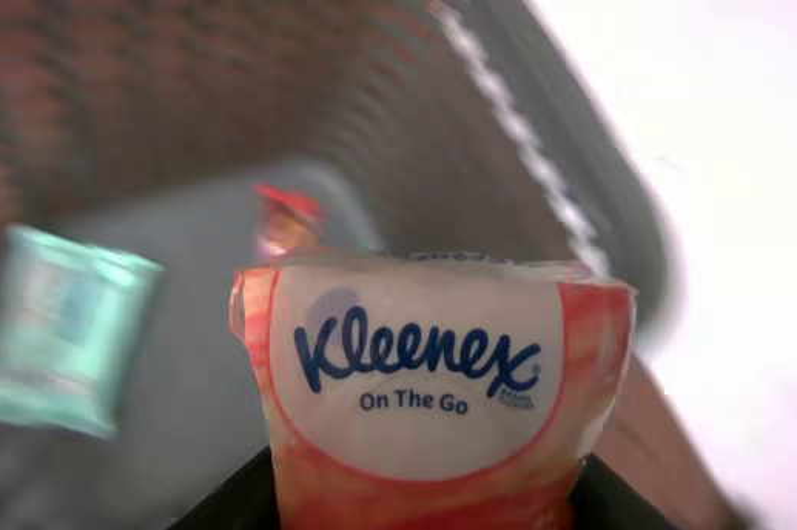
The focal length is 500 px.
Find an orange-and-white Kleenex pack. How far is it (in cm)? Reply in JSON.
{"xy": [418, 384], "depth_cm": 6.5}
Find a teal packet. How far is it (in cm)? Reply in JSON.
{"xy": [51, 324], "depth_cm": 33.2}
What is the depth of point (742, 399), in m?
0.570
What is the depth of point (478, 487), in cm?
6.5
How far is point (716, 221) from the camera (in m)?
0.521
